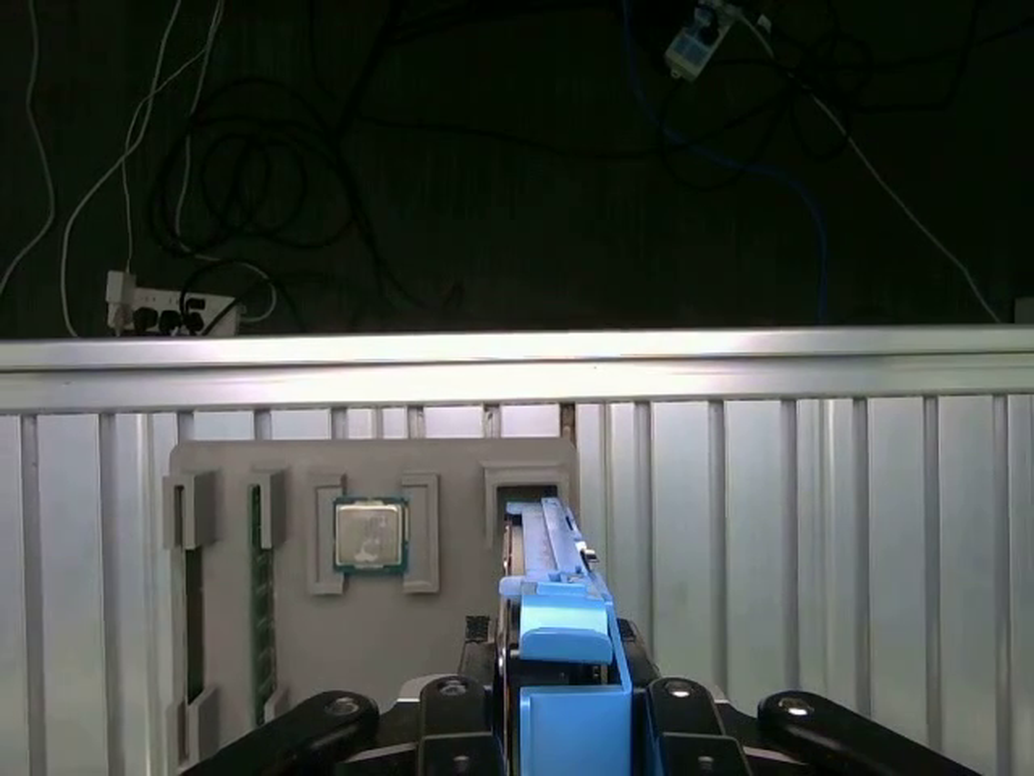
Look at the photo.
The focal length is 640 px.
Q1. If the memory stick near (260, 598) had to go to where the square processor chip near (369, 535) is, what would the move be in the camera's left/right, up/down and forward/back directions? Round it.
A1. right: 5 cm; up: 3 cm; forward: 0 cm

Q2. Is the square processor chip less than 5 cm wide from edge to edge?
A2. yes

